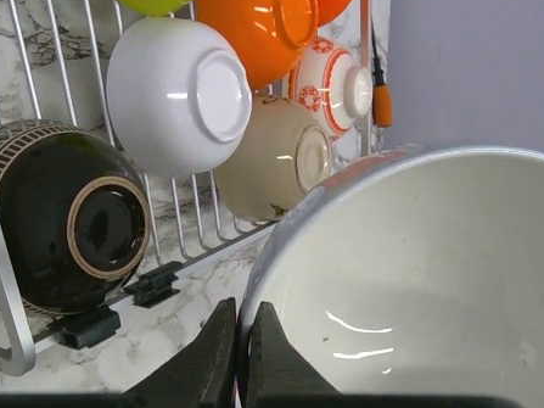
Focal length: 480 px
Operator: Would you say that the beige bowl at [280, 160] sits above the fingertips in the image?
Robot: Yes.
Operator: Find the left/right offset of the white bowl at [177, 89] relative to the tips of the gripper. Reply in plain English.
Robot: 5.0 cm left to line up with the white bowl at [177, 89].
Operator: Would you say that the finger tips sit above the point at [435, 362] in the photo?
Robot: Yes.
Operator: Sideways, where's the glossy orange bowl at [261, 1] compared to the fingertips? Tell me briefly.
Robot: About 0.1 cm right, I think.
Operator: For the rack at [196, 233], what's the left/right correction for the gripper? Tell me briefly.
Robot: Maybe 6.2 cm left.
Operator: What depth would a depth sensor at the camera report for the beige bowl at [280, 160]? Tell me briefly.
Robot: 38.2 cm from the camera.
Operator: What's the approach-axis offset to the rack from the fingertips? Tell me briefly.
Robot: 22.3 cm more.
